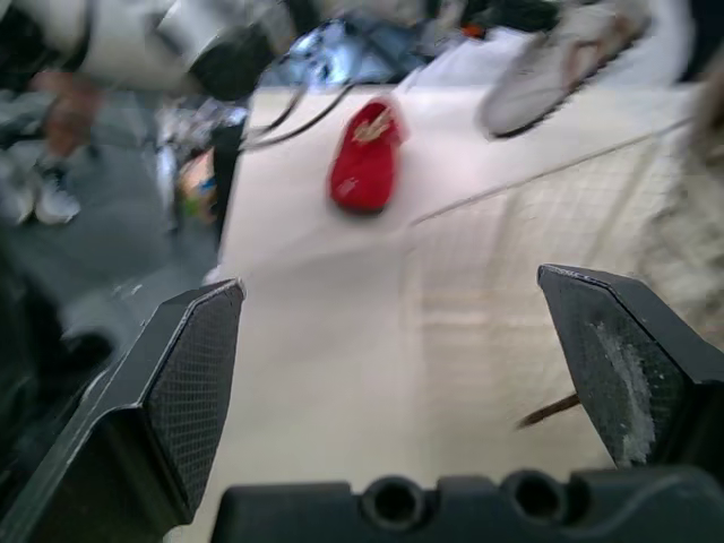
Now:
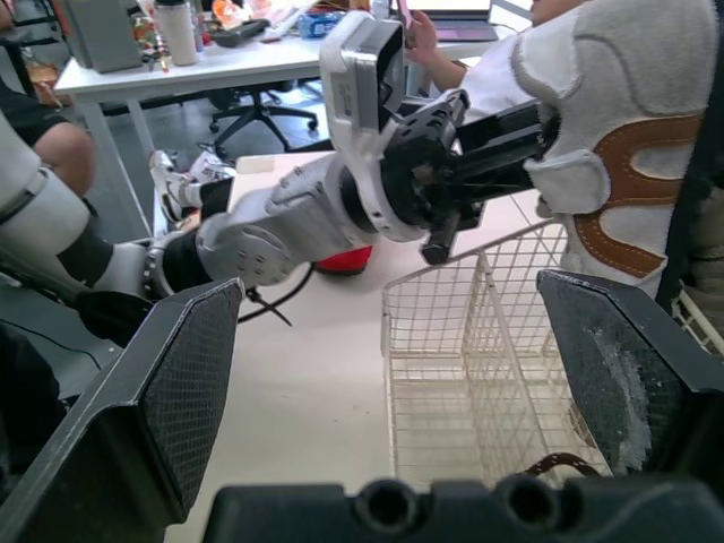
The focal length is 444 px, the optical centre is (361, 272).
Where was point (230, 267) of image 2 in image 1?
hidden
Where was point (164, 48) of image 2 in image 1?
out of view
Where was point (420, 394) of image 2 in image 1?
[444, 337]
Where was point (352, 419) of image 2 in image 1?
[373, 359]
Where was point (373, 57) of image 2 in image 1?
out of view
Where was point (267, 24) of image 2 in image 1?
out of view
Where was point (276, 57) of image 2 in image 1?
out of view
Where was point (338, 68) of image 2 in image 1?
out of view
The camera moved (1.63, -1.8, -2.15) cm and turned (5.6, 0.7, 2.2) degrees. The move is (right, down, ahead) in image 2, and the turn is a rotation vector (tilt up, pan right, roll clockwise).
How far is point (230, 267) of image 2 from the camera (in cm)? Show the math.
Match in image 1: hidden, so can't triangulate
Estimated depth: about 30.0 cm
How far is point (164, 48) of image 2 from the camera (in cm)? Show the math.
Match in image 1: out of view, so can't triangulate
Estimated depth: about 113.2 cm
